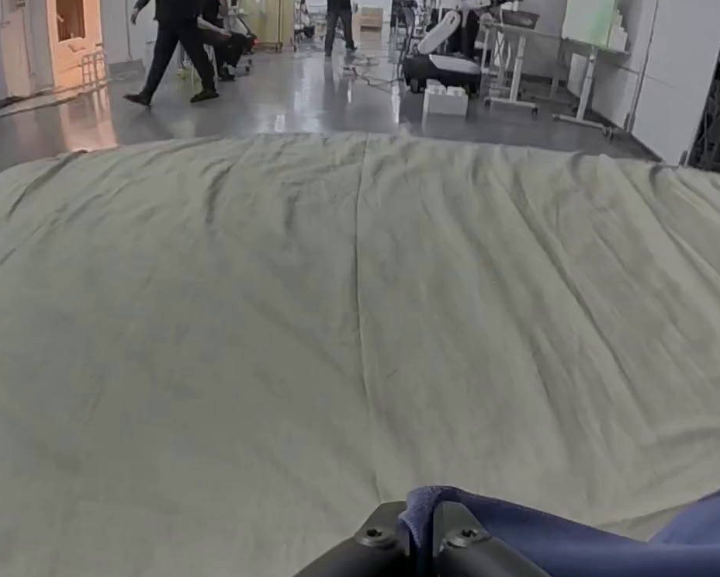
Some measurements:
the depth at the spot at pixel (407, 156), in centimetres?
The spot at pixel (407, 156) is at a depth of 74.4 cm.

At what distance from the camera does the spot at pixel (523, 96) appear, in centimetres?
The range from the camera to the spot at pixel (523, 96) is 392.1 cm.

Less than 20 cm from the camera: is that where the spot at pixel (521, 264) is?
no

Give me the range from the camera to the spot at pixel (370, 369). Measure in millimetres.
The spot at pixel (370, 369) appears at a camera distance of 332 mm.

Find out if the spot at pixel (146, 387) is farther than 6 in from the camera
yes

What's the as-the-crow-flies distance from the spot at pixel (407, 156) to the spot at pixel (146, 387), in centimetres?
Going straight from the spot at pixel (407, 156) to the spot at pixel (146, 387) covers 58.2 cm.

